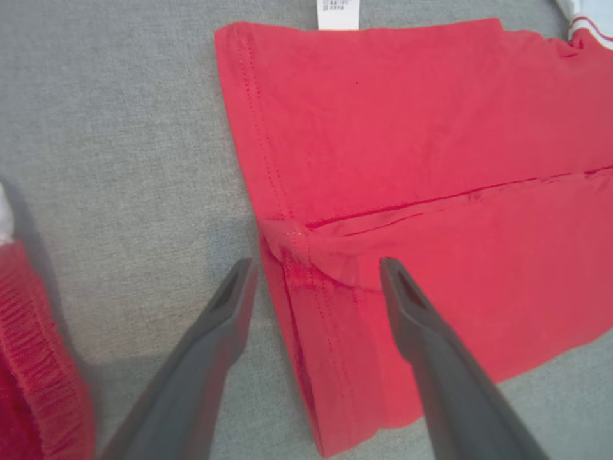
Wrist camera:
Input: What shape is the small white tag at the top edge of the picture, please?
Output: Rectangular
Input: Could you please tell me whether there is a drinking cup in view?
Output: No, there isn't.
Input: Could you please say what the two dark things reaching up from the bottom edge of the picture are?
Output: They are the two fingers of the gripper.
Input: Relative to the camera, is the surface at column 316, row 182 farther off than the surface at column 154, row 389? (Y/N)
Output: Y
